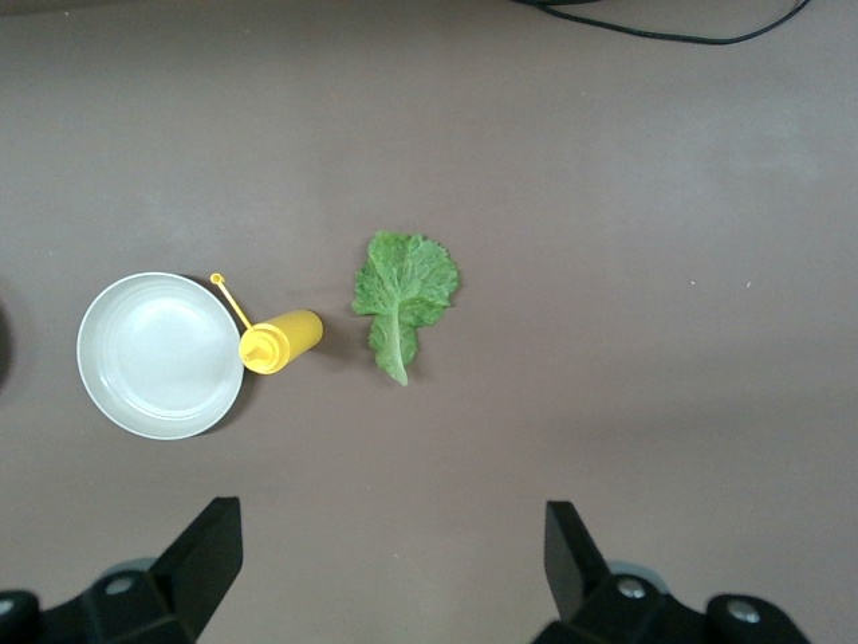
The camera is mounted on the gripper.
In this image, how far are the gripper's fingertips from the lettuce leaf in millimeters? 439 millimeters
